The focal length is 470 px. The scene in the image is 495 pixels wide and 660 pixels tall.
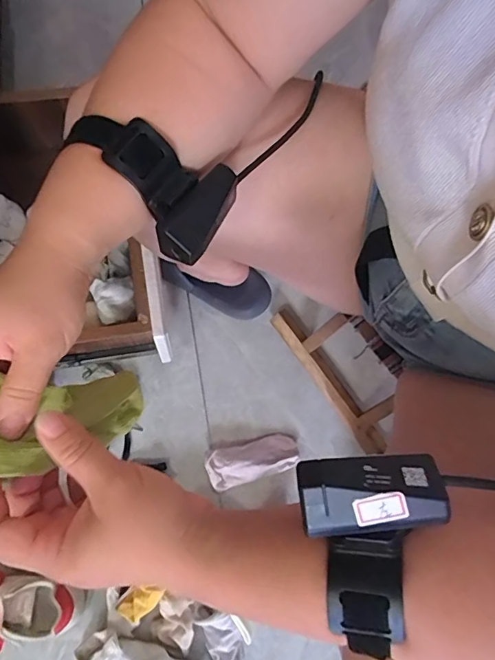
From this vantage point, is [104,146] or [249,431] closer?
[104,146]

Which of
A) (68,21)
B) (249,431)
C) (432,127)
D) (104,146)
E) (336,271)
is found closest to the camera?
(432,127)

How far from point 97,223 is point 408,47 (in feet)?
0.64

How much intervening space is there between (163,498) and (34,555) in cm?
7.0

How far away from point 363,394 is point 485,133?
25.24 inches

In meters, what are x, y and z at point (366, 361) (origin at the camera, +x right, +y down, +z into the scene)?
(0.210, 0.055, 0.820)

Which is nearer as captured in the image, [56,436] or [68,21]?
[56,436]

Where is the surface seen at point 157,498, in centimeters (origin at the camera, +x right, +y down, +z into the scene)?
(-4.9, 9.0, 25.0)

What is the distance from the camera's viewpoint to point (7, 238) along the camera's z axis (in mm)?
681

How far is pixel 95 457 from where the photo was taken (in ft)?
0.83

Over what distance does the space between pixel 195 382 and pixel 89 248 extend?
541 millimetres

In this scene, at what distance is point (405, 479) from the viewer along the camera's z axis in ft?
0.74

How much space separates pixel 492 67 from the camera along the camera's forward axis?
198 millimetres

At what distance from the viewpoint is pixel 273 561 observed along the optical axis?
23.9cm

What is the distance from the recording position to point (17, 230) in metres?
0.69

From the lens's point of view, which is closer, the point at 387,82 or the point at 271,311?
the point at 387,82

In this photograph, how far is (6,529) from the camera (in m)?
0.24

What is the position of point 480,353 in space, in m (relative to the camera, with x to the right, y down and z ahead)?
(0.176, 0.018, 0.352)

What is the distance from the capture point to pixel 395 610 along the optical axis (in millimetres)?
217

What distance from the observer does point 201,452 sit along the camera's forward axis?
785mm

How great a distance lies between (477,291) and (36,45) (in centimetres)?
114.0

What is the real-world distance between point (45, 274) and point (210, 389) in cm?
56.2

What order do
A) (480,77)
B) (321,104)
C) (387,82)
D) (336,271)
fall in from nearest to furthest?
(480,77) < (387,82) < (321,104) < (336,271)
